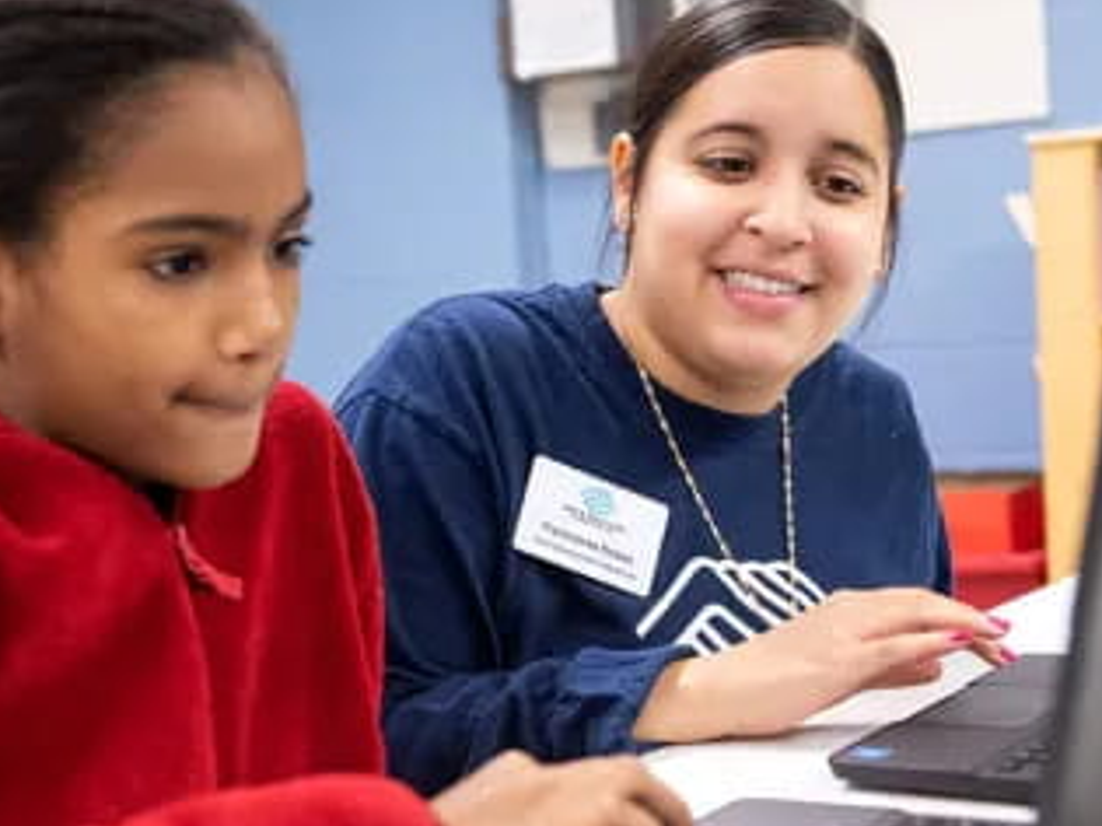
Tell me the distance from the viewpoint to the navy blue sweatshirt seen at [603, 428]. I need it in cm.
about 175.0 cm

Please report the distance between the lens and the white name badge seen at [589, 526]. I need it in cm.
about 171.4 cm

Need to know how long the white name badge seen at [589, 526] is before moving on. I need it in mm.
about 80 mm

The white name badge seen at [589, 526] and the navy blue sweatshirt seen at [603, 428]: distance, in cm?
about 6.6 cm

